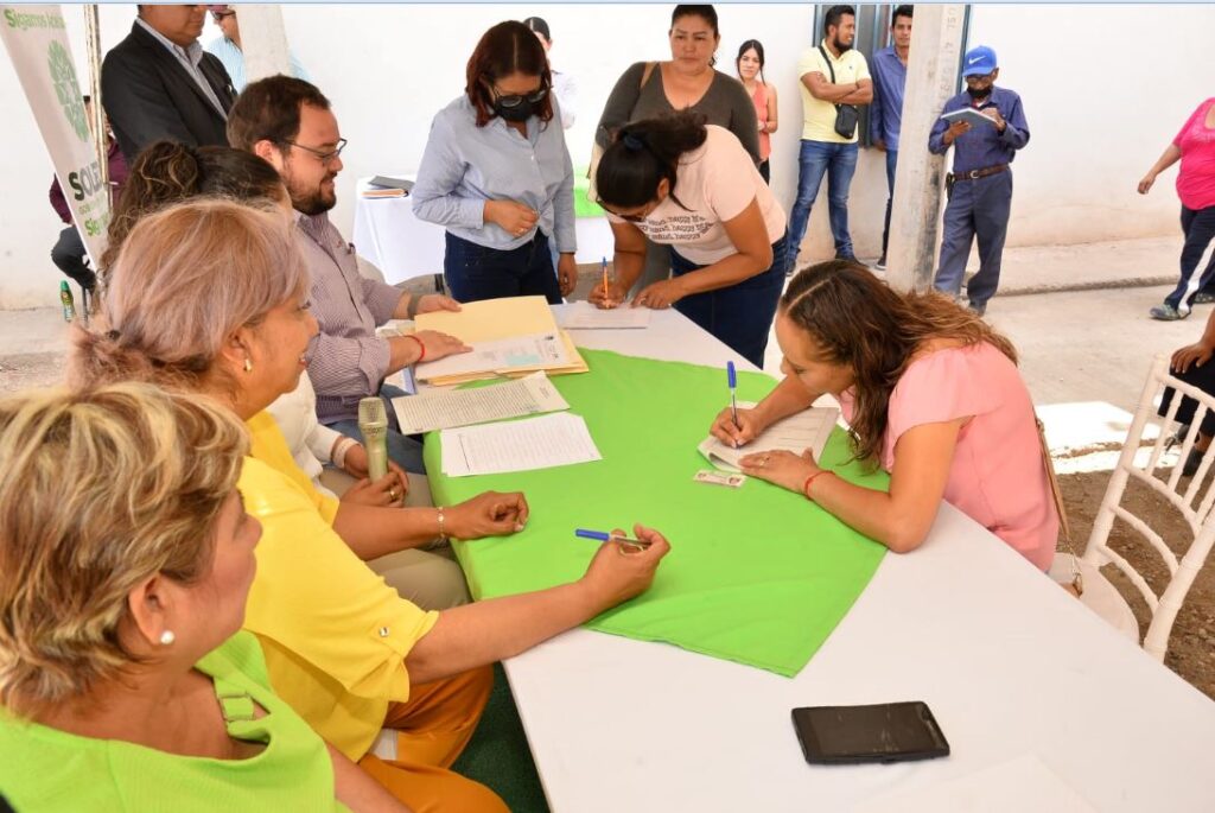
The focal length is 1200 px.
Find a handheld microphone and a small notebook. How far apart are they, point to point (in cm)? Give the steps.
Handheld microphone: pixel (374, 436), depth ≈ 173.9 cm
Small notebook: pixel (776, 438), depth ≈ 167.9 cm
Offset across the image ≈ 57.4 cm
Depth offset = 173.9 − 167.9 = 6.0 cm
Distance = √(offset across the image² + depth offset²) = √(57.4² + 6.0²) = 57.7 cm
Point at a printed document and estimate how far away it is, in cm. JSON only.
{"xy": [477, 405], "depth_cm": 183.2}
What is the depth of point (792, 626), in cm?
129.2
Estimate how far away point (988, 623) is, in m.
1.29
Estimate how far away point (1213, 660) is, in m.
1.98
